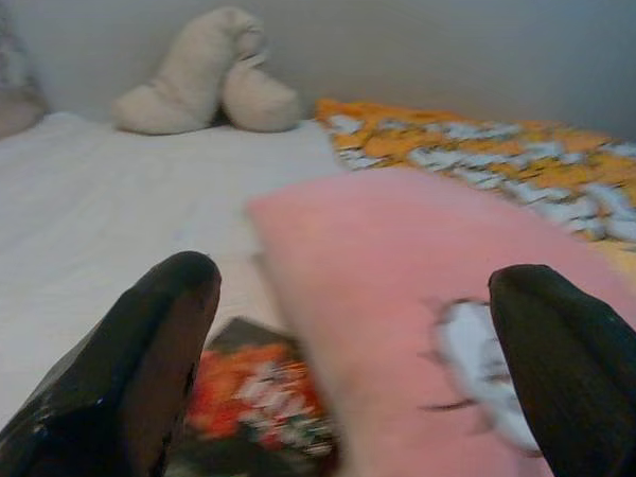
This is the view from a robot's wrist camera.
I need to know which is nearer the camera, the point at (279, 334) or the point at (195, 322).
point at (195, 322)
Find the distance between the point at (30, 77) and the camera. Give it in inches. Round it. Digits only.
46
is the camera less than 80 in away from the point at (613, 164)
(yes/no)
Yes.
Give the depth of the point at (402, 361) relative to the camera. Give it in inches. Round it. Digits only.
9
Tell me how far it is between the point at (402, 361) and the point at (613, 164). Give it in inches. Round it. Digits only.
37
